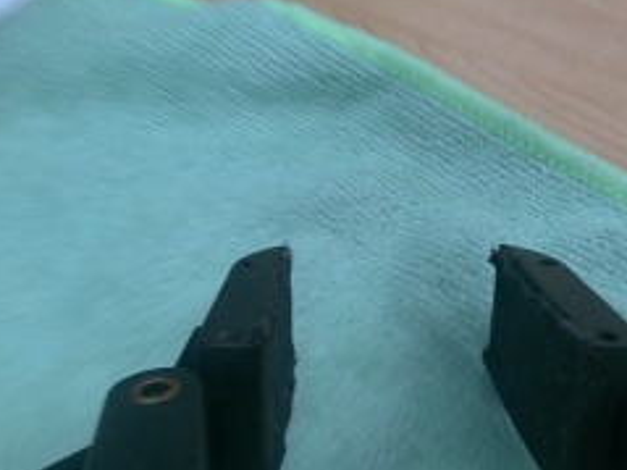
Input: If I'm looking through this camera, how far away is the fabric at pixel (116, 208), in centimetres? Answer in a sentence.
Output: In this image, the depth of the fabric at pixel (116, 208) is roughly 15.3 cm.
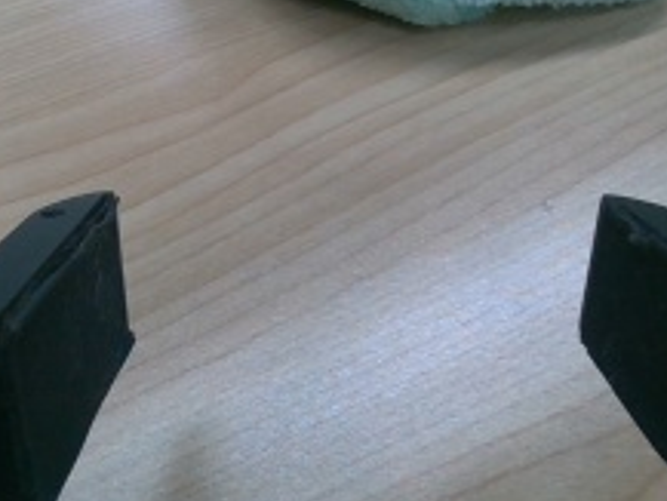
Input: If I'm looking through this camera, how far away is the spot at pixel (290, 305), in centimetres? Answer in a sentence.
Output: In this image, the depth of the spot at pixel (290, 305) is roughly 14.2 cm.
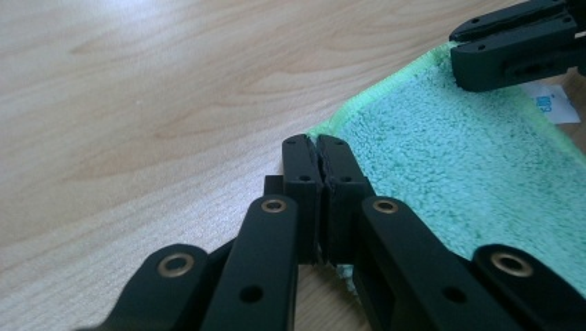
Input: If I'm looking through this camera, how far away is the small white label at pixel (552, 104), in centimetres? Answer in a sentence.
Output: In this image, the depth of the small white label at pixel (552, 104) is roughly 16.1 cm.
